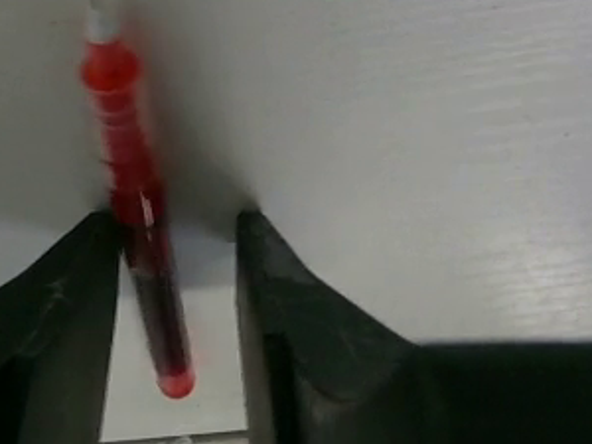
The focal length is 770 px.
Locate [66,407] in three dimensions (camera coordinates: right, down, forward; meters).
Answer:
(-0.028, 0.022, 0.093)

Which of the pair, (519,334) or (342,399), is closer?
(342,399)

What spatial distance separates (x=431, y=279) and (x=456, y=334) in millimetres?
27

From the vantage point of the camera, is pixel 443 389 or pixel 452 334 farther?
pixel 452 334

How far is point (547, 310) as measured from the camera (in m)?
0.185

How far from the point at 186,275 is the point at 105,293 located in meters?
0.039

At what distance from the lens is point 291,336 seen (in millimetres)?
87

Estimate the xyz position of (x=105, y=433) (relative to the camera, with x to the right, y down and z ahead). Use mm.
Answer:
(-57, 63, 232)

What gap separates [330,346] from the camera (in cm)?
8.4

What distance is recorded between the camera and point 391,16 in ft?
0.362

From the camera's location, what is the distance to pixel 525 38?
11.6 centimetres

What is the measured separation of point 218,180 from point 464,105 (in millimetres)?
44

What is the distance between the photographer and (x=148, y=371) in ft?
0.652

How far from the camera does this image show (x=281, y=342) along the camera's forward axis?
0.281 feet

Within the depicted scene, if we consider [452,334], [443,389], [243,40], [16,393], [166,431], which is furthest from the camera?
[166,431]

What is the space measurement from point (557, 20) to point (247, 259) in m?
0.057

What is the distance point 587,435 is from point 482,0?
0.085 meters

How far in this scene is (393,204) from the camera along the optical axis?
5.80 inches

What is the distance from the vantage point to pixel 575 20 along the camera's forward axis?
11.4 cm

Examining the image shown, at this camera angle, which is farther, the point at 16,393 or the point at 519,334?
the point at 519,334

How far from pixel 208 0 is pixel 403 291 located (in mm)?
90

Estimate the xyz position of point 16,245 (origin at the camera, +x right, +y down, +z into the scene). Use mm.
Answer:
(-56, 5, 150)

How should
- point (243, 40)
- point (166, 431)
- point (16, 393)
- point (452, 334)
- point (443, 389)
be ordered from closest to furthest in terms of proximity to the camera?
1. point (443, 389)
2. point (16, 393)
3. point (243, 40)
4. point (452, 334)
5. point (166, 431)
